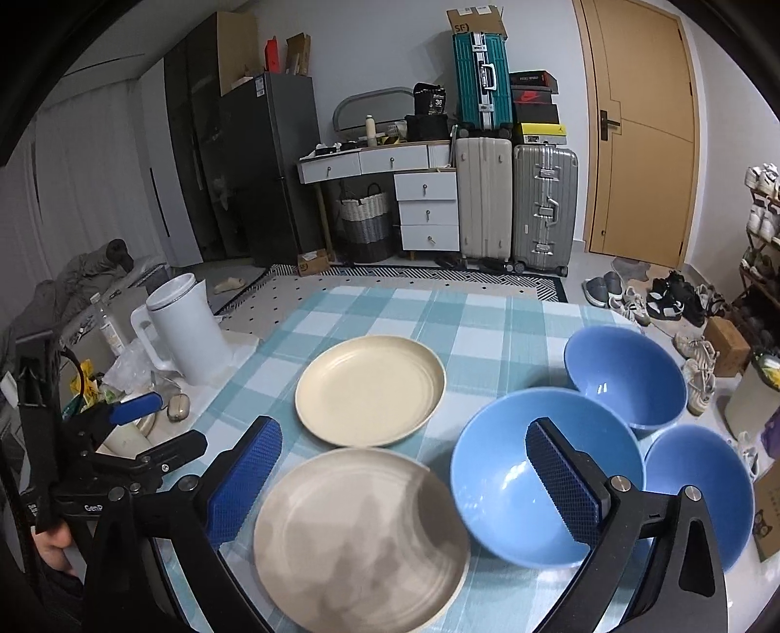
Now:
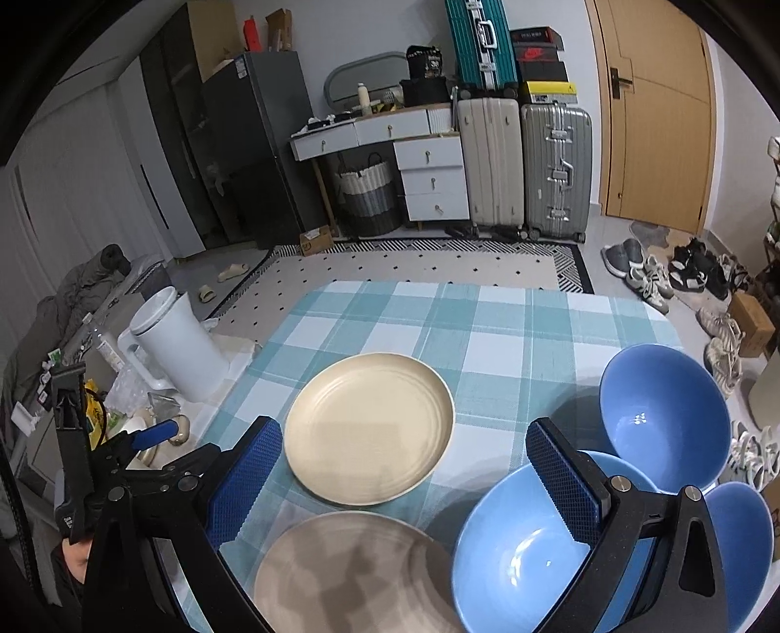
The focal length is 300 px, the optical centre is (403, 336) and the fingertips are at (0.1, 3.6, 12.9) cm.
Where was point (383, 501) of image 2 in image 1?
[383, 442]
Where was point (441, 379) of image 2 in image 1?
[436, 356]
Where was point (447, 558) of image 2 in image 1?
[443, 487]
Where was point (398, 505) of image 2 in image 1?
[395, 449]
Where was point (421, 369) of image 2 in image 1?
[419, 348]
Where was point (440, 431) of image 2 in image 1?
[433, 395]
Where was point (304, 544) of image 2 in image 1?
[306, 483]
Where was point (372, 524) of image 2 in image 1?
[372, 461]
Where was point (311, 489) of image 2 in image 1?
[317, 434]
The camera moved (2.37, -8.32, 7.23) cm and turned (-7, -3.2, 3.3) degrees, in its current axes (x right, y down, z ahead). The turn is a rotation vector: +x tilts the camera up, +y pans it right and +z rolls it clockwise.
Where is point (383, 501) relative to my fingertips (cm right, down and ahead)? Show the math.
In image 1: (383, 442)
Lens distortion: too large to triangulate
Estimated depth ≈ 27.3 cm
Right of the camera ≈ -2.0 cm
Down from the camera ≈ 16.9 cm
Offset = (right, down, depth) − fingertips = (-2.0, 16.9, 27.3) − (0.1, 3.6, 12.9) = (-2.1, 13.3, 14.4) cm
Would the fingertips close on that exact spot? no
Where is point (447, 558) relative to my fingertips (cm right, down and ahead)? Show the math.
In image 1: (443, 487)
Lens distortion: too large to triangulate
Estimated depth ≈ 21.4 cm
Right of the camera ≈ 4.0 cm
Down from the camera ≈ 20.2 cm
Offset = (right, down, depth) − fingertips = (4.0, 20.2, 21.4) − (0.1, 3.6, 12.9) = (3.9, 16.6, 8.5) cm
Would the fingertips close on that exact spot? no
